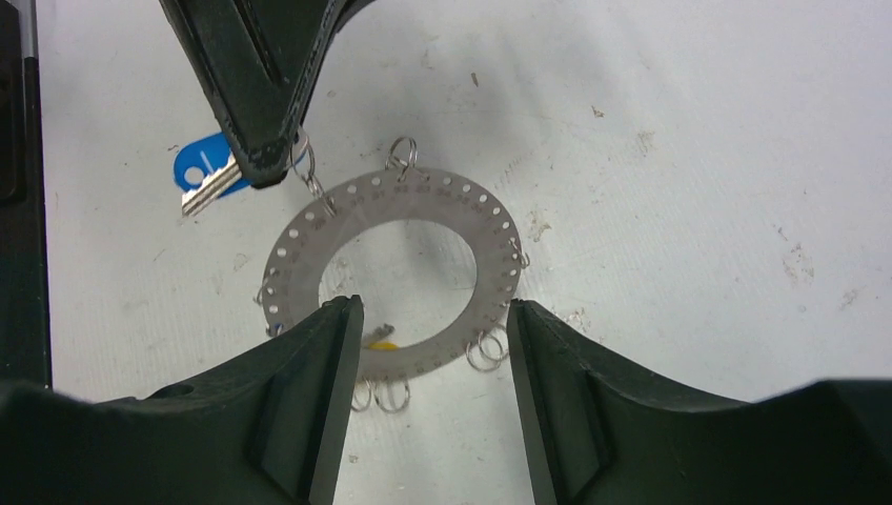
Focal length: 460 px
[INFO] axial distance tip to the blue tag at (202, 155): 5 cm
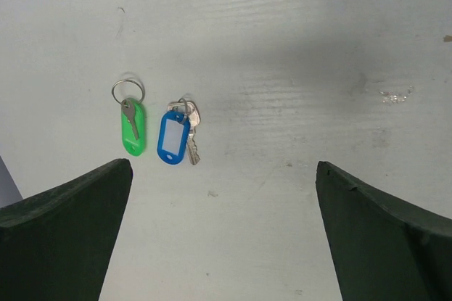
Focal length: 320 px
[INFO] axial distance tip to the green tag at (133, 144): 7 cm
